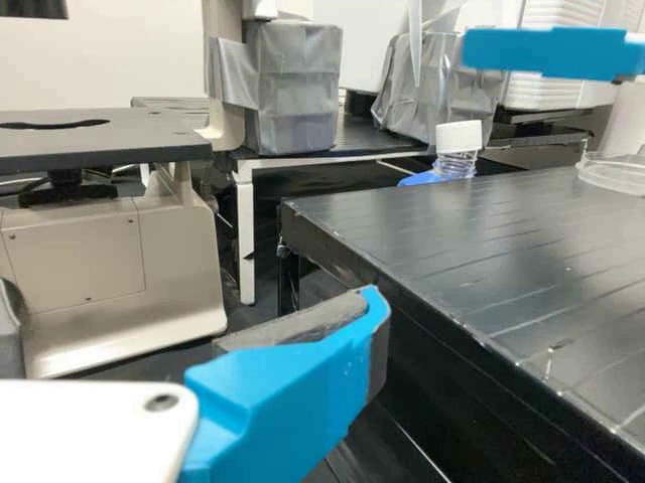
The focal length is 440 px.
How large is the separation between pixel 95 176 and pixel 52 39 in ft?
2.050

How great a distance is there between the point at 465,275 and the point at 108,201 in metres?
0.288

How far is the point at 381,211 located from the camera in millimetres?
286

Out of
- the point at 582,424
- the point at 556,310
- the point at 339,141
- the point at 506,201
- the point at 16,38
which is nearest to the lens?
the point at 582,424

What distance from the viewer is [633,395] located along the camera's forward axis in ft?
0.456

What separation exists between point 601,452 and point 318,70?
1.169 ft

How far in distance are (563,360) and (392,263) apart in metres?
0.086

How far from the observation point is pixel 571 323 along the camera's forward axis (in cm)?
17.6

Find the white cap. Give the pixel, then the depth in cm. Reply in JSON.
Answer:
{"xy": [459, 136], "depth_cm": 38.1}

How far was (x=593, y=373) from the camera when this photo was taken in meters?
0.148

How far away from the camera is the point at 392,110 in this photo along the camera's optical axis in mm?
533

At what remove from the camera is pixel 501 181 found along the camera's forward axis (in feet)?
1.223

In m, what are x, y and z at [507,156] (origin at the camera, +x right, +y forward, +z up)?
(0.318, 0.764, 0.148)

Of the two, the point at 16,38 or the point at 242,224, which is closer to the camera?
the point at 242,224

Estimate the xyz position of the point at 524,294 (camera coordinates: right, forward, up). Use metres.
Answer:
(0.089, 0.196, -0.023)

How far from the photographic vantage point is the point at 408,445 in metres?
0.242

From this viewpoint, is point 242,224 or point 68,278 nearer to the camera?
point 68,278

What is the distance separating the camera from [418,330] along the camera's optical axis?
7.56 inches
